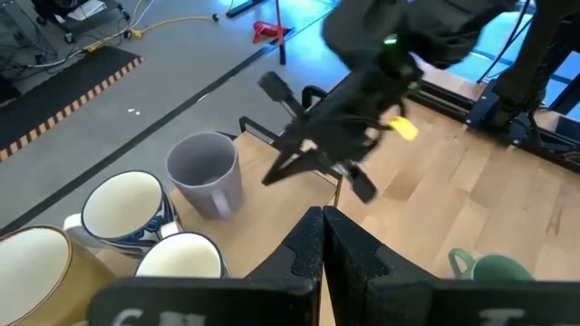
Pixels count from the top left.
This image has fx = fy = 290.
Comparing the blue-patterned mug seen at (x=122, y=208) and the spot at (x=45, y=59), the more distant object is the spot at (x=45, y=59).
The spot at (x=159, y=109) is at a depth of 204 cm.
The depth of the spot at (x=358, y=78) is 30 cm.
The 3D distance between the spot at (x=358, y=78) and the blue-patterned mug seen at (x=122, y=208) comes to 28 cm.
